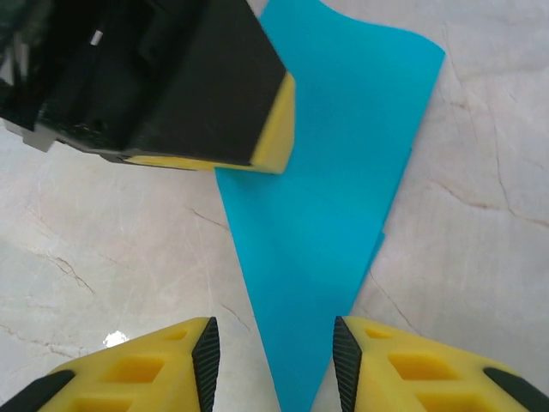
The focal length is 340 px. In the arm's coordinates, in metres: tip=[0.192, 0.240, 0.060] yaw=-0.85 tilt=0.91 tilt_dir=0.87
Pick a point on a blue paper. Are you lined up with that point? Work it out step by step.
Blue paper: at (307, 223)
Where the gripper would land, going straight down: (298, 343)
Offset right in the picture ≈ 0.007 m
Offset up in the picture ≈ 0.052 m
Picture right, in the arm's axes = (cos(yaw), sin(yaw)) = (cos(-0.85), sin(-0.85)) = (0.660, -0.751)
Picture up, in the arm's axes = (-sin(yaw), cos(yaw)) = (0.751, 0.660)
Move = offset right × picture right + offset up × picture up = 0.007 × (0.660, -0.751) + 0.052 × (0.751, 0.660) = (0.044, 0.029) m
Target = tip + move = (0.192, 0.240) + (0.044, 0.029) = (0.236, 0.269) m
Distance to move = √(0.044² + 0.029²) = 0.053 m
Lined up (within 0.02 m)? 0.053 ≥ 0.02, so no
